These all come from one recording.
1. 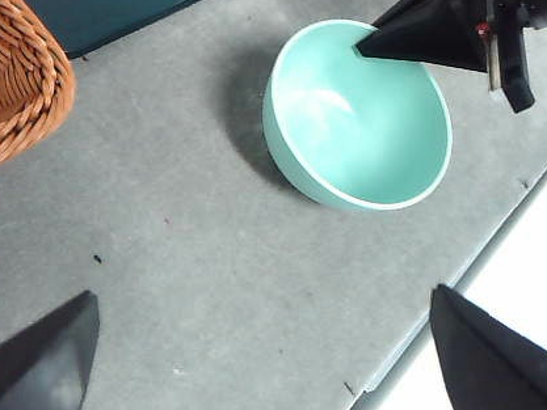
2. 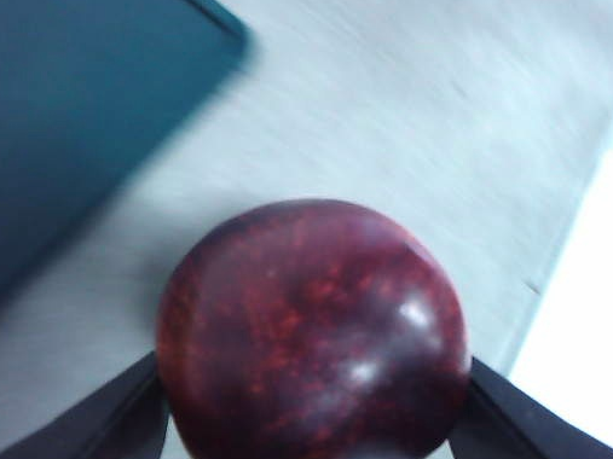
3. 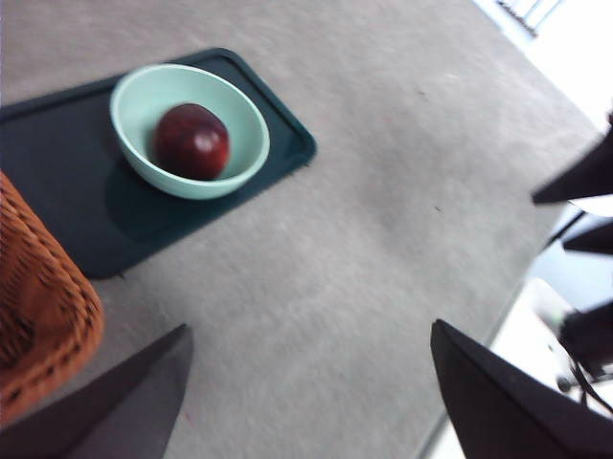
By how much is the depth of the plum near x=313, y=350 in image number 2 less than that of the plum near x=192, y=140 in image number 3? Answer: 10.2 inches
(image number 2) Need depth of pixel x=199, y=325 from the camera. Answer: 3.4 inches
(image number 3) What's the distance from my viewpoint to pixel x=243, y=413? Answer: 12.3 inches
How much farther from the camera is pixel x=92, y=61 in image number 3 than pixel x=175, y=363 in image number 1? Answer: 3.7 inches
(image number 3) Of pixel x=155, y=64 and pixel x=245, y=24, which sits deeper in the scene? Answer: pixel x=245, y=24
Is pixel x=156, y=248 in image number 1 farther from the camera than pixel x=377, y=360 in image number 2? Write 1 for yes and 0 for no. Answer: 1
